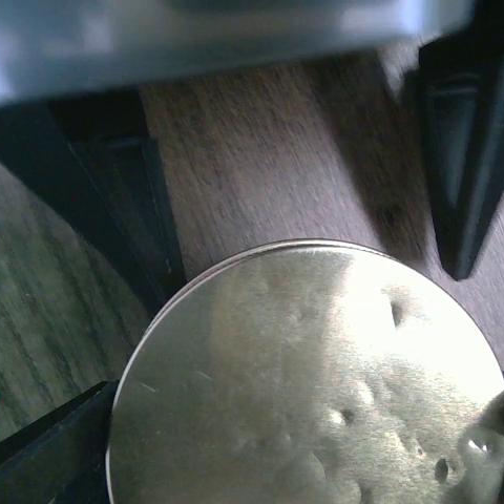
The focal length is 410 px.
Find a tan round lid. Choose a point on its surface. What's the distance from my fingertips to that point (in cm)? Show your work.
Where the fingertips would meet: at (313, 405), depth: about 9.5 cm
Tan round lid: at (312, 372), depth: about 8.1 cm
Forward = object depth - fingertip depth = 8.1 - 9.5 = -1.4 cm
Right of the fingertips: about 0.0 cm
Down from the fingertips: about -1.2 cm
Straight-line distance = sqrt(forward^2 + right^2 + down^2) = sqrt((-1.4)^2 + 0.0^2 + (-1.2)^2) = 1.8 cm
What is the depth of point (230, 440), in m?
0.080
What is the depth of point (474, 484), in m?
0.083
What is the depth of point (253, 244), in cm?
14.6
